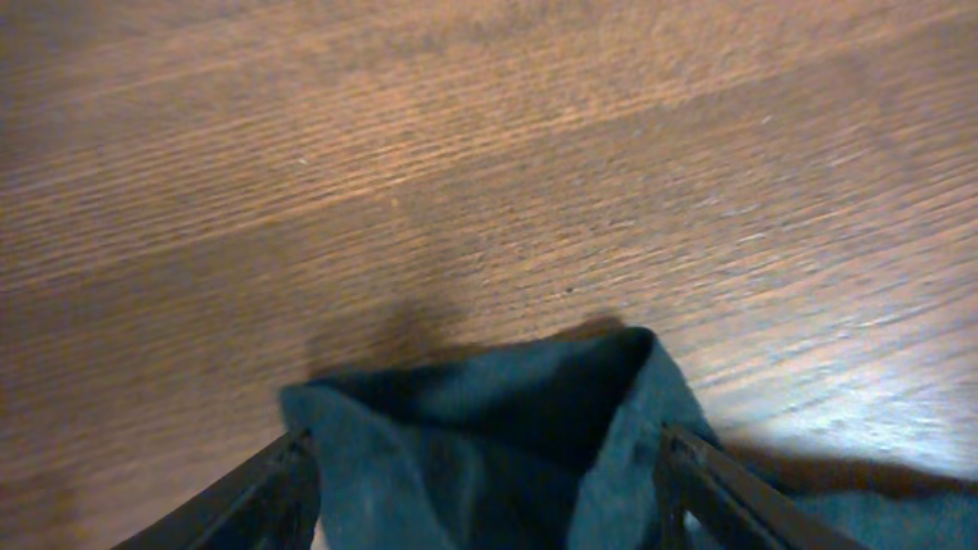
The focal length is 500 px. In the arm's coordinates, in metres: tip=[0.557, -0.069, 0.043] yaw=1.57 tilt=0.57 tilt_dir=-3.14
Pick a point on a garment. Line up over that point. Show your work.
Garment: at (486, 451)
Spot straight below the gripper: (488, 411)
Offset right in the picture ≈ -0.001 m
Offset up in the picture ≈ -0.011 m
Picture right, in the arm's axes = (cos(yaw), sin(yaw)) = (cos(1.57), sin(1.57)) = (0.001, 1.000)
Picture up, in the arm's axes = (-sin(yaw), cos(yaw)) = (-1.000, 0.001)
Move = offset right · picture right + offset up · picture up = -0.001 · (0.001, 1.000) + (-0.011) · (-1.000, 0.001) = (0.011, -0.001) m
Goal = tip + move = (0.557, -0.069) + (0.011, -0.001) = (0.568, -0.070) m
Length of the move = √(0.011² + (-0.001)²) = 0.011 m
Lined up before moving (within 0.02 m)? 0.011 < 0.02, so yes
